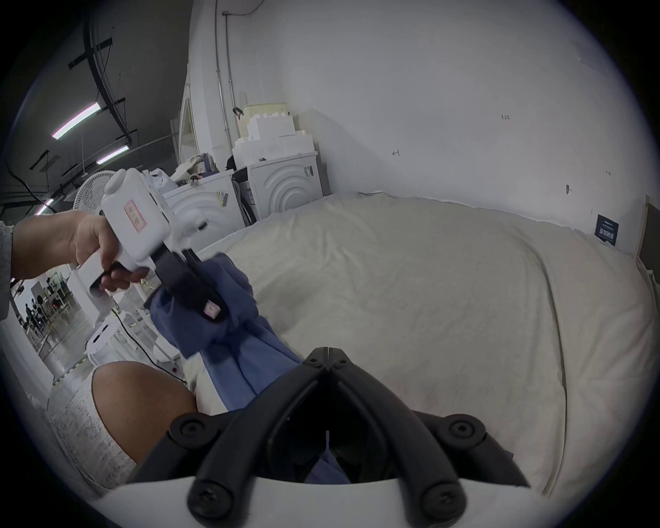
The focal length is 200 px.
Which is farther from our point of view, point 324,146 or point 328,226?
point 324,146

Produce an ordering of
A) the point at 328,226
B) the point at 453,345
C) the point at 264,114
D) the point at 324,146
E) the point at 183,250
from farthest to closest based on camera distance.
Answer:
the point at 324,146, the point at 264,114, the point at 328,226, the point at 453,345, the point at 183,250

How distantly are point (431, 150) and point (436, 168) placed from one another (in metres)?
0.103

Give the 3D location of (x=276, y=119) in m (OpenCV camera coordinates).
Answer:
(-0.360, -0.978, 1.058)

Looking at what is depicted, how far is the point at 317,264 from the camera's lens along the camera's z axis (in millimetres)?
489

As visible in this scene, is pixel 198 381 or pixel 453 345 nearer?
pixel 453 345

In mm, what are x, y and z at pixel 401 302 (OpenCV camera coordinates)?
(124, 66, 321)

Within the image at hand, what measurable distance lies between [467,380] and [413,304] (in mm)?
158

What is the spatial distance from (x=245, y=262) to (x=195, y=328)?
0.402 m

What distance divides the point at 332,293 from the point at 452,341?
232 mm

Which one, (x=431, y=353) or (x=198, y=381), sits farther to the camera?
(x=198, y=381)

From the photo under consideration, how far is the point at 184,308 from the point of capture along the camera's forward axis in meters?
0.194

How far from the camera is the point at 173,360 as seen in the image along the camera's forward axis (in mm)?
816

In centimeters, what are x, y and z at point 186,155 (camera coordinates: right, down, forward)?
(-361.0, -272.5, 353.7)

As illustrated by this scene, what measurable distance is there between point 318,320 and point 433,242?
1.207 feet

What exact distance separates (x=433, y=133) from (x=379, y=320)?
102.0cm

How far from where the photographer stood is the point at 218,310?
0.737 ft

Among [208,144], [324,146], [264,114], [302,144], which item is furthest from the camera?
[208,144]

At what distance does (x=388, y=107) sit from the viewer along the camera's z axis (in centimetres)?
86.5

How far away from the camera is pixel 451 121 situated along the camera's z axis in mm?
674

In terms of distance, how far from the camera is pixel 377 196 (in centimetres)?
102.6

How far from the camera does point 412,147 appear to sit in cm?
90.6

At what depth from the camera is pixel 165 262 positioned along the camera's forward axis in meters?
0.165
